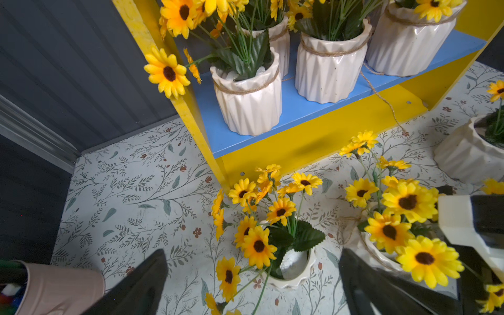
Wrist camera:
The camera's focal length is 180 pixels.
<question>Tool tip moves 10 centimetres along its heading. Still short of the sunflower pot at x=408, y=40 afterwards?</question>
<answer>yes</answer>
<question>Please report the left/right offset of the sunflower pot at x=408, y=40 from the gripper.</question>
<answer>right: 21.5 centimetres</answer>
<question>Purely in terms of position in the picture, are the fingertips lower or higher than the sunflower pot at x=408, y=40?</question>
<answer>lower</answer>
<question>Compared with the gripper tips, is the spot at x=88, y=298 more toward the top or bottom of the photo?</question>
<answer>bottom</answer>
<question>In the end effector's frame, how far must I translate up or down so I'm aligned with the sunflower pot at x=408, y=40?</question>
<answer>up: 11.3 centimetres</answer>
